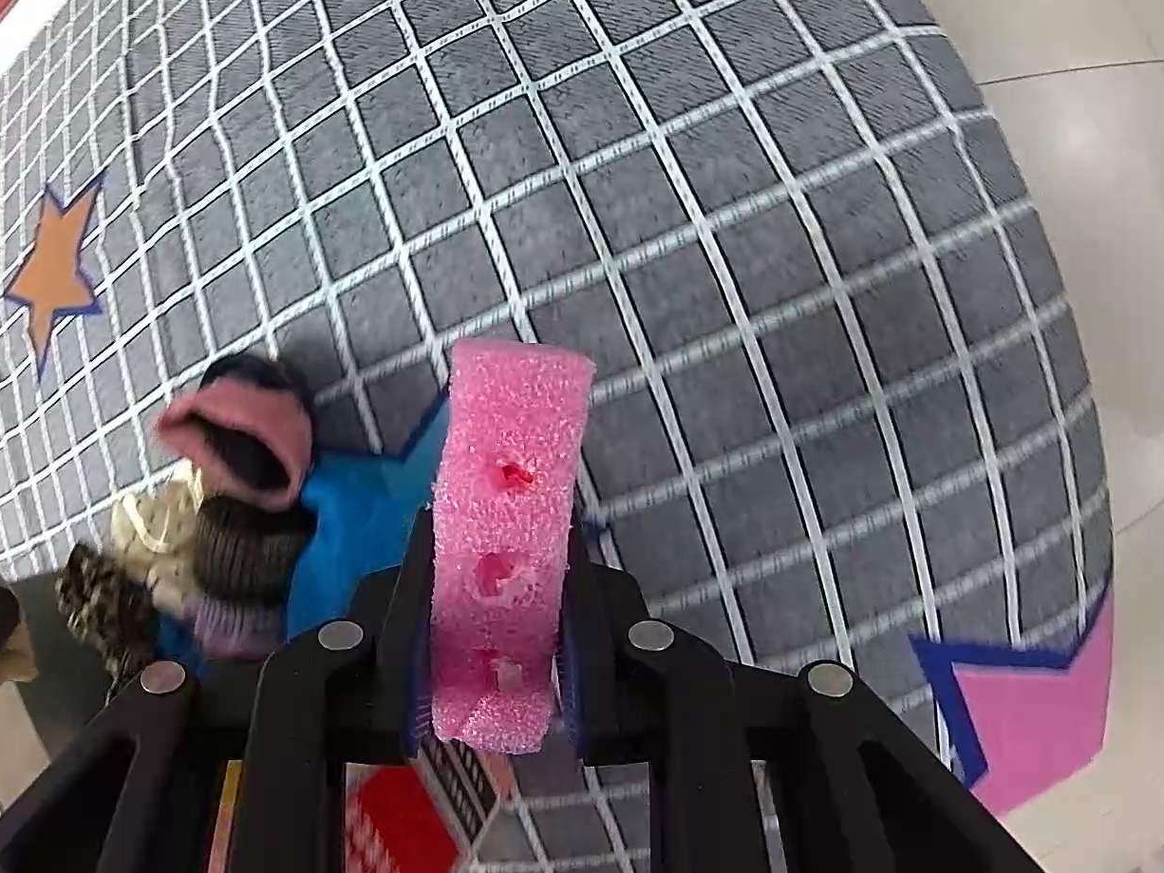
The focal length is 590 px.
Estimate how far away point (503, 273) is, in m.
0.235
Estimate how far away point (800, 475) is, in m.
0.198
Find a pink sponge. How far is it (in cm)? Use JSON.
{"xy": [504, 480], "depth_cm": 9.0}
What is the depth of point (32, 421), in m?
0.342
